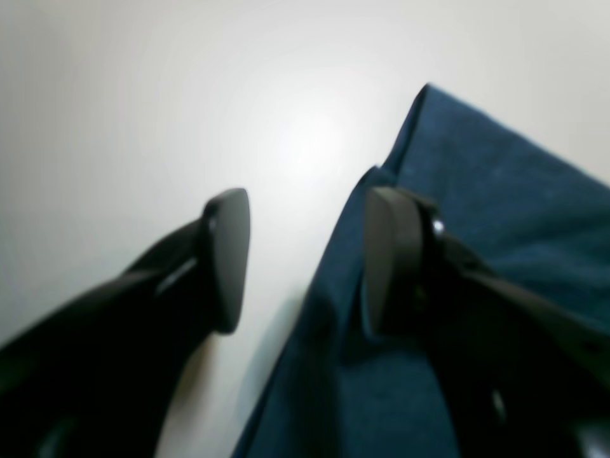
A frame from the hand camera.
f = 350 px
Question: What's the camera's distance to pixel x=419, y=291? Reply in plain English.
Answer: The depth at pixel x=419, y=291 is 85 mm.

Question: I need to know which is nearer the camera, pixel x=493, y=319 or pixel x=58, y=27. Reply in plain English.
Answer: Of pixel x=493, y=319 and pixel x=58, y=27, the camera is closer to pixel x=493, y=319.

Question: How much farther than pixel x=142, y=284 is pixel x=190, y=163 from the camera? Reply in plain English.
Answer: Relative to the camera, pixel x=190, y=163 is deeper than pixel x=142, y=284 by 93 mm.

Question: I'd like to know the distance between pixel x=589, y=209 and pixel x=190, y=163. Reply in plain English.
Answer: The distance of pixel x=589, y=209 from pixel x=190, y=163 is about 207 mm.

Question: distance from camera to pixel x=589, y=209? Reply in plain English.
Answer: Pixel x=589, y=209 lies at roughly 180 mm from the camera.

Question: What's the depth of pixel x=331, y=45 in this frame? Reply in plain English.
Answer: The depth of pixel x=331, y=45 is 195 mm.

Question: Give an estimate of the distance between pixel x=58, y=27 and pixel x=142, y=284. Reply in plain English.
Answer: The Euclidean distance from pixel x=58, y=27 to pixel x=142, y=284 measures 178 mm.

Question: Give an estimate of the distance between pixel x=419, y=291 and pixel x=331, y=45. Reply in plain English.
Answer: The estimated distance from pixel x=331, y=45 to pixel x=419, y=291 is 162 mm.

